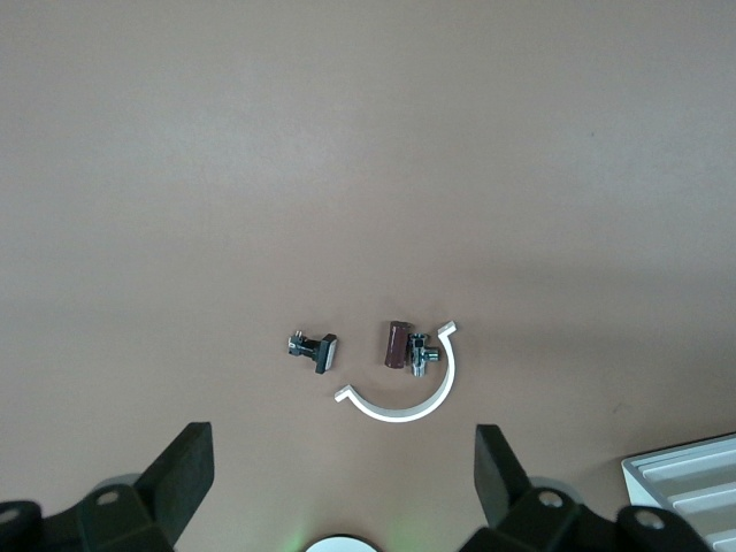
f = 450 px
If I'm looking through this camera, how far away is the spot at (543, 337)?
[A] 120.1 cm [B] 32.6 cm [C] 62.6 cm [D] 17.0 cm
C
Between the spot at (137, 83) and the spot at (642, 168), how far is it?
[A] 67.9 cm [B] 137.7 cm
A
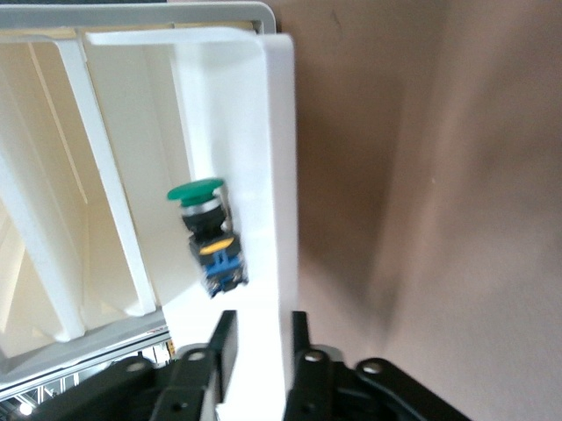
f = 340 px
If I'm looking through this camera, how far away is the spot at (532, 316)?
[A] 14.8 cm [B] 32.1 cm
A
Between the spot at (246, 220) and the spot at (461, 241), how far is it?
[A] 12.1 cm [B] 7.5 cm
A
